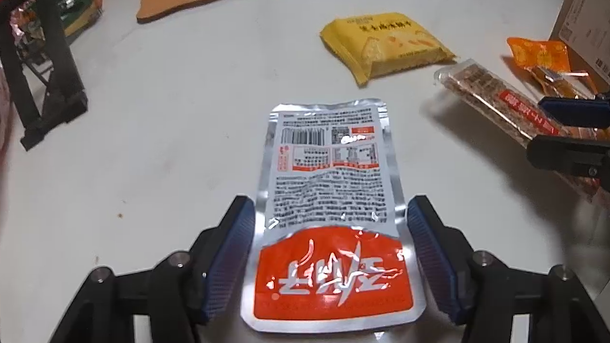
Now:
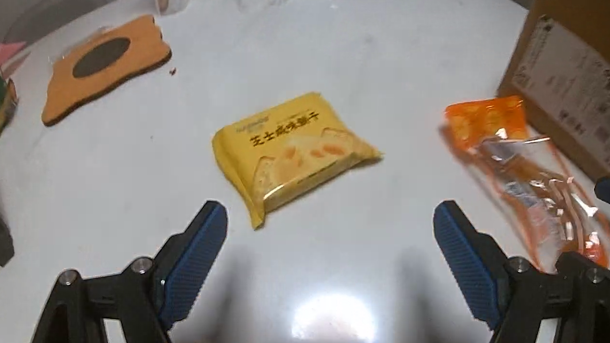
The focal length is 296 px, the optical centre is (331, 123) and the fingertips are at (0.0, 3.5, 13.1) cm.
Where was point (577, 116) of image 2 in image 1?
out of view
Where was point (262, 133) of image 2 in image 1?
[368, 25]
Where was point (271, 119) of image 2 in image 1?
[374, 19]
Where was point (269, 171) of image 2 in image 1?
[376, 45]
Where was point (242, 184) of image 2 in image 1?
[350, 55]
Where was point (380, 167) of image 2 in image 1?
[456, 68]
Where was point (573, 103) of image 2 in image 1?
[606, 52]
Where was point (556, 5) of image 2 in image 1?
out of view
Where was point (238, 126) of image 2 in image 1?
[348, 19]
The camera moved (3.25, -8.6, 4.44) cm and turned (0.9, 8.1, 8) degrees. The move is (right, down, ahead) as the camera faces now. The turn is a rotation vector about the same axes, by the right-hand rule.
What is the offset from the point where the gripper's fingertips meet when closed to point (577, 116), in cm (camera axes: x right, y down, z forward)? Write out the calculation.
Match in image 1: out of view, so can't triangulate
Depth ≈ 18.1 cm
Right of the camera ≈ 20.4 cm
Down from the camera ≈ -0.6 cm
Offset = (right, down, depth) - fingertips = (20.4, -0.6, 18.1) - (0.0, 3.5, 13.1) = (20.4, -4.1, 5.0) cm
Between the fingers? no
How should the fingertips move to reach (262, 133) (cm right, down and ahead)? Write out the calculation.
Match in image 1: (368, 25)
Lens distortion: small
With the camera's turn undone = (368, 25) rotated by (-0.9, -8.1, -8) degrees = (313, 29)
Disparity in y = 29 - 133 = -104 px
Pixels from centre = 29 - 123 = -94 px
Depth = (focal length · move down - pixels from centre · move ahead) / disparity = (296 · (-8.6) - (-94) · 4.44) / (-104) = (-2545.6 - (-417.36)) / (-104) = -2128.24 / (-104) = 20.5 cm
Right of the camera = (x - centre x) · depth / focal length = (262 - 331) · 20.5 / 296 = -4.8 cm
Down from the camera = (y - centre y) · depth / focal length = (133 - 123) · 20.5 / 296 = 0.7 cm
Offset = (right, down, depth) - fingertips = (-4.8, 0.7, 20.5) - (0.0, 3.5, 13.1) = (-4.8, -2.8, 7.4) cm
Between the fingers? no
